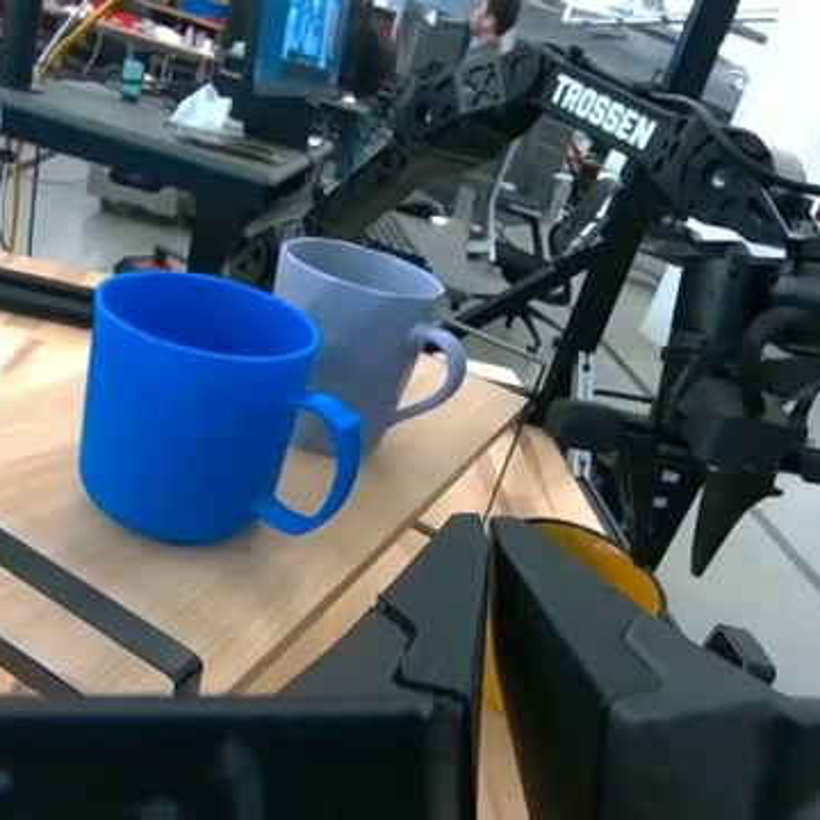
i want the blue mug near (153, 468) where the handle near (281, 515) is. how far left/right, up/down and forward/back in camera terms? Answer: right by 4.4 cm, down by 2.2 cm, forward by 2.5 cm
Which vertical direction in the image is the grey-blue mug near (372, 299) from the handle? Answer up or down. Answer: up
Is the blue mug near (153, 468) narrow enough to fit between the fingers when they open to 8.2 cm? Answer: no
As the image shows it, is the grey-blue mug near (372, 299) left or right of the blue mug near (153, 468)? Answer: right
